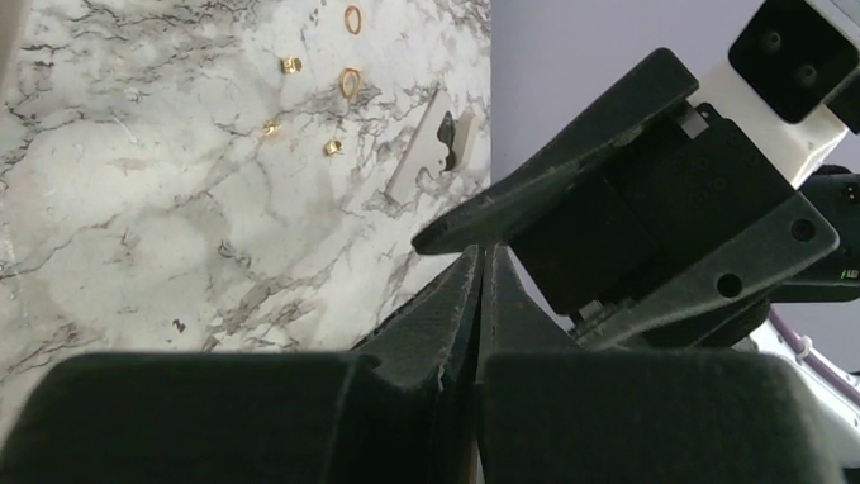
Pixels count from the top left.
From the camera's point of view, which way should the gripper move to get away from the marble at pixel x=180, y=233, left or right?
right
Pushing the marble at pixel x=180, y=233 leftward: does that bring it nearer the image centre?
no
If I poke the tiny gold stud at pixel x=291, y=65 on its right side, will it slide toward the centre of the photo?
no
